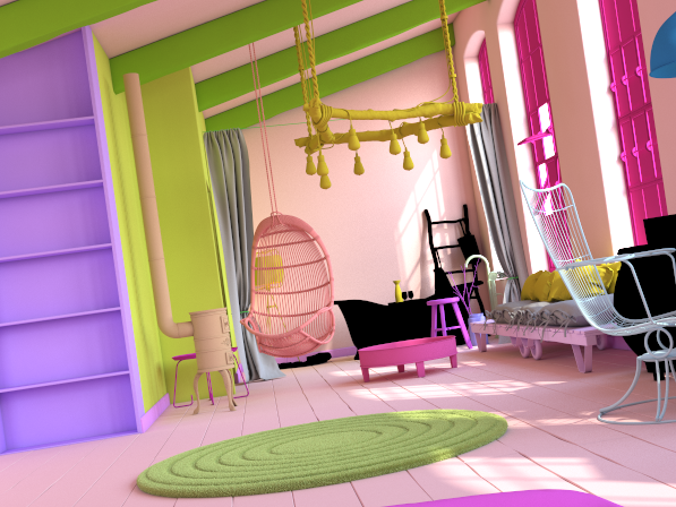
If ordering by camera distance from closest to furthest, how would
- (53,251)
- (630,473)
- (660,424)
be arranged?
(630,473)
(660,424)
(53,251)

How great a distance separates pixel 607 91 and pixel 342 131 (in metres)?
5.20

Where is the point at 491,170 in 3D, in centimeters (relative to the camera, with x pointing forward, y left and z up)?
(1129, -174, 94)

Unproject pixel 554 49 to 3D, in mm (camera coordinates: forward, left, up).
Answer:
(9207, -1999, 1889)

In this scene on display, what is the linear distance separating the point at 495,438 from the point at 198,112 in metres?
6.91

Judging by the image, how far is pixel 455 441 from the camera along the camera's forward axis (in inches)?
180

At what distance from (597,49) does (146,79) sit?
3872 mm

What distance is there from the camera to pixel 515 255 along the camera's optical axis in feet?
36.7

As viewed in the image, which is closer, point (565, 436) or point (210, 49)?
point (565, 436)

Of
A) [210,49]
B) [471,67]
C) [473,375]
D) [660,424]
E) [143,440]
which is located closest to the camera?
[660,424]

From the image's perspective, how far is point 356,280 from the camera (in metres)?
13.1

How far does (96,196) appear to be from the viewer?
25.3 ft

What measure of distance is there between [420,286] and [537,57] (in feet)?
12.4

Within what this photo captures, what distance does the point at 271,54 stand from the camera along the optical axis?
10.9 m

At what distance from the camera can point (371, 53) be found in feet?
42.8

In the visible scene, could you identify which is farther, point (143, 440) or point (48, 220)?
point (48, 220)

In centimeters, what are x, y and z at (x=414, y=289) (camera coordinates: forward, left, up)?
(1312, -101, -47)

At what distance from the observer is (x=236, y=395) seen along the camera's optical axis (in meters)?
9.48

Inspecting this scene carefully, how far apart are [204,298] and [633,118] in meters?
4.29

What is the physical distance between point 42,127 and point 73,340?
159 cm

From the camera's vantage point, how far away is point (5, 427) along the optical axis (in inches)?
298

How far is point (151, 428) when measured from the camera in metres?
7.66
